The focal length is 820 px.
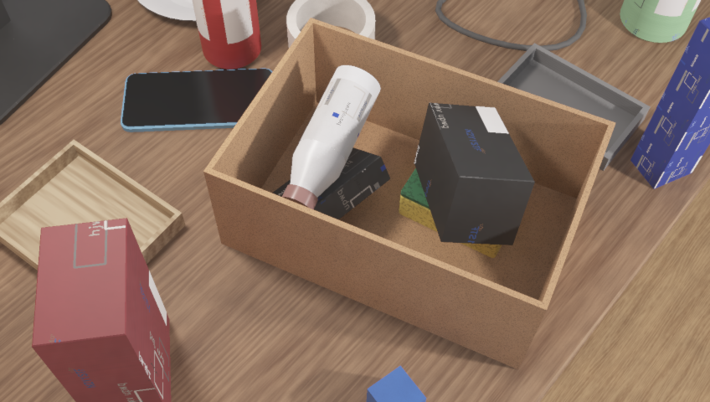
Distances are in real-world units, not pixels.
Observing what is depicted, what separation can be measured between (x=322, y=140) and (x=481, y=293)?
0.643 ft

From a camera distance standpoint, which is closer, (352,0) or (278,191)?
(278,191)

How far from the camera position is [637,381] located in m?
1.575

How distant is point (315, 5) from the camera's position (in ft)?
3.002

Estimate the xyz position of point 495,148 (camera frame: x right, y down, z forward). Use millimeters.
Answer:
(118, -44, 689)

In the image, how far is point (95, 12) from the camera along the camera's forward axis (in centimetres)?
94.2

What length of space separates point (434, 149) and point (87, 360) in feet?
1.088

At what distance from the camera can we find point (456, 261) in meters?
0.776

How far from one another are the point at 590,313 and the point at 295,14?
437 mm

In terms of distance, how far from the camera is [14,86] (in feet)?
2.884

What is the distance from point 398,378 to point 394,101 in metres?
0.285

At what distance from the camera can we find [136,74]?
892mm

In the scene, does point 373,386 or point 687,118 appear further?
point 687,118

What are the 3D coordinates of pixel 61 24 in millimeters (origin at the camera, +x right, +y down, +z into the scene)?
(-333, -200, 930)

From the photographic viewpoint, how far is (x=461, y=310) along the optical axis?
0.680 metres

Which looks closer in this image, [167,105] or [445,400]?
[445,400]

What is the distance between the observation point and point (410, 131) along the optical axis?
850 mm
